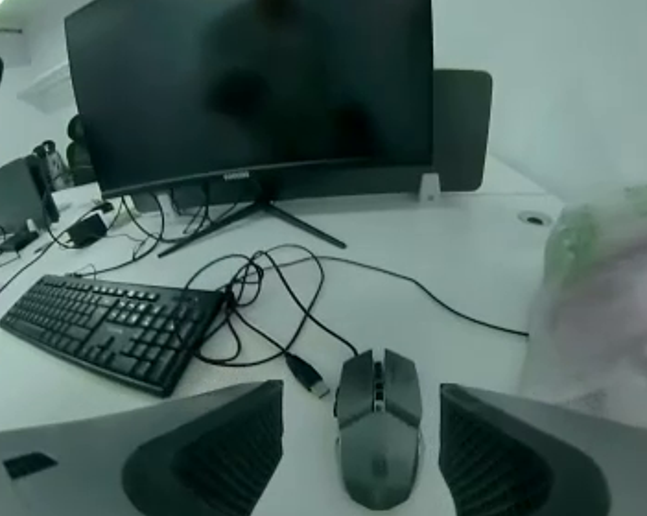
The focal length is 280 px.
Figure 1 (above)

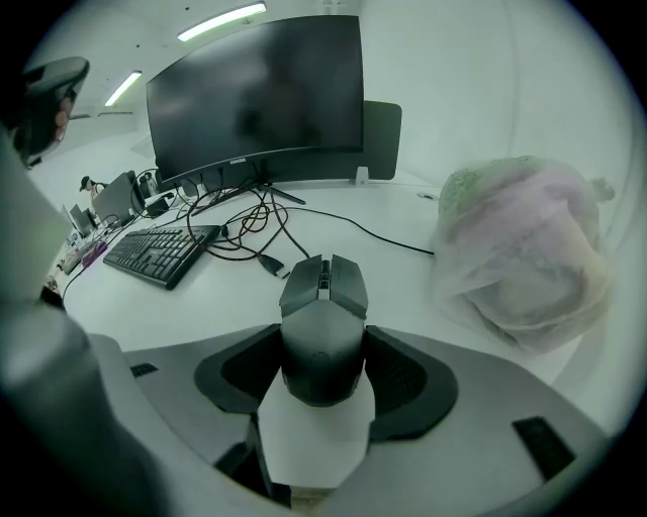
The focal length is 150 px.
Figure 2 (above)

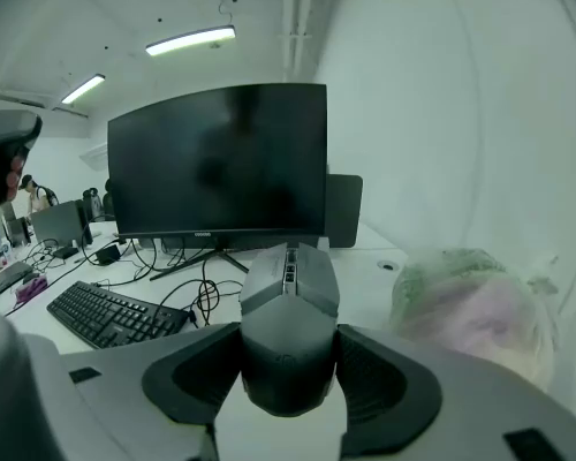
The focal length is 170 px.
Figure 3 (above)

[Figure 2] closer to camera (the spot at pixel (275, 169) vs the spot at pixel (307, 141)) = the spot at pixel (307, 141)
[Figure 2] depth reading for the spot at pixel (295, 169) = 45.1 centimetres
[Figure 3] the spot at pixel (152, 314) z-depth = 26.5 centimetres
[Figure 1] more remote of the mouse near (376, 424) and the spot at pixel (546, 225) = the spot at pixel (546, 225)
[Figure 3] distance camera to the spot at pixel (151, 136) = 35.3 centimetres
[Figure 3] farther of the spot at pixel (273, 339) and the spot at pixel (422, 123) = the spot at pixel (422, 123)
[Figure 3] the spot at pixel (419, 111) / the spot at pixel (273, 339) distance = 79.4 centimetres
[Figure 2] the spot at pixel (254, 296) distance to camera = 15.5 centimetres
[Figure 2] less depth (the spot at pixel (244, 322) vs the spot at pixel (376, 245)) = the spot at pixel (244, 322)
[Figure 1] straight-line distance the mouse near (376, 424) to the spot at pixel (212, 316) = 22.7 centimetres
